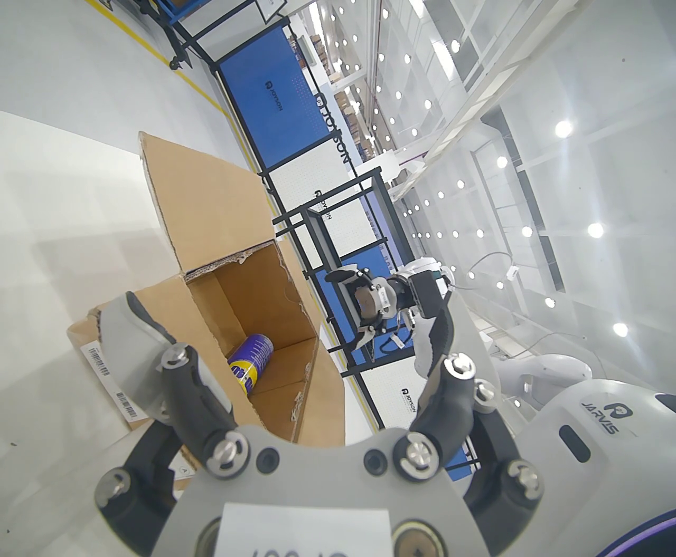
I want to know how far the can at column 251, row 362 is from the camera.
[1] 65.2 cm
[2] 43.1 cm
2
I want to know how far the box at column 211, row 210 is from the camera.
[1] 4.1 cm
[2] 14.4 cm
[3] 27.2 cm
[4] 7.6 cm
3
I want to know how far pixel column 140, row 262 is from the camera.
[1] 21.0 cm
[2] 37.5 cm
2
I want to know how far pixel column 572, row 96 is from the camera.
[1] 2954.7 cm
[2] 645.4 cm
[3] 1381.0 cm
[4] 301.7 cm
4
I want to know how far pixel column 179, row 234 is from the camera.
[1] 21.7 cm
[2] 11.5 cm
1
